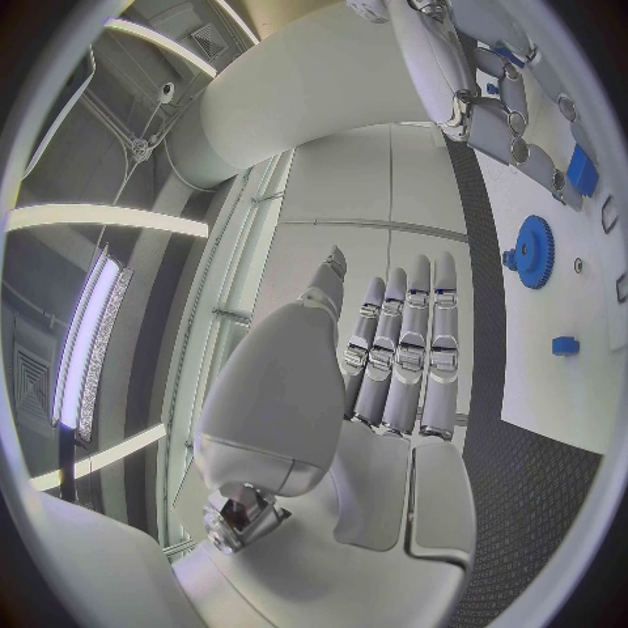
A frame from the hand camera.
Query: How far is the surface at (x=370, y=148) from where the picture was taken? In m, please.
Result: 1.19 metres
Query: How far is the surface at (x=336, y=153) from where the picture was taken? In m, please.
Result: 1.29 metres
Query: How far is the surface at (x=232, y=340) from where the picture was taken? In m, please.
Result: 1.78 metres
